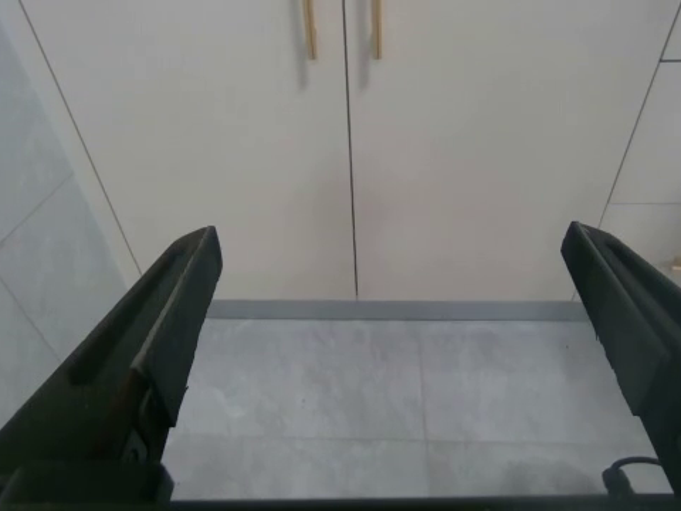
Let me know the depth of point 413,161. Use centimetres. Around 69.9 cm.
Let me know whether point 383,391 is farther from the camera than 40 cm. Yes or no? yes
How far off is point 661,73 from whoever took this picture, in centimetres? The camera is 59.0 cm from point 661,73.
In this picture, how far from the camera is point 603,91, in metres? Roughly 0.609 m from the viewpoint.
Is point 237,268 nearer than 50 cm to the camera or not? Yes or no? no
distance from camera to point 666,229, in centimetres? Close to 75.6 cm.
